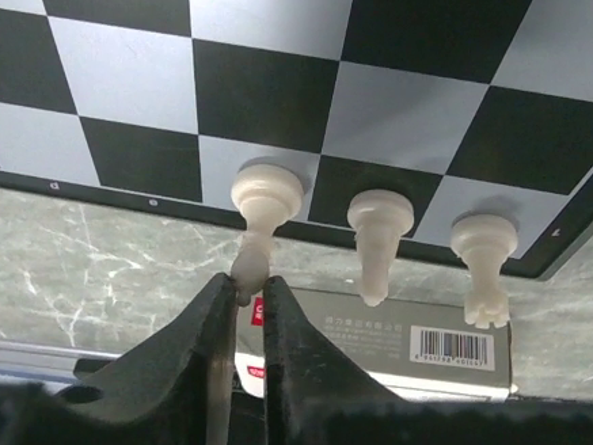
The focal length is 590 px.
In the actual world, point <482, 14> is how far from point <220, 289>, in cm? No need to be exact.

7 centimetres.

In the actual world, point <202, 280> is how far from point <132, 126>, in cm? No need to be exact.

12 centimetres.

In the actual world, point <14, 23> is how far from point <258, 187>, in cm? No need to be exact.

7 centimetres.

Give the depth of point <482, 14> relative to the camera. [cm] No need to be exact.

11 centimetres.

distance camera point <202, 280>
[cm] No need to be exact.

26 centimetres.

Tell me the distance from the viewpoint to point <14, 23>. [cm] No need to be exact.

12 centimetres.

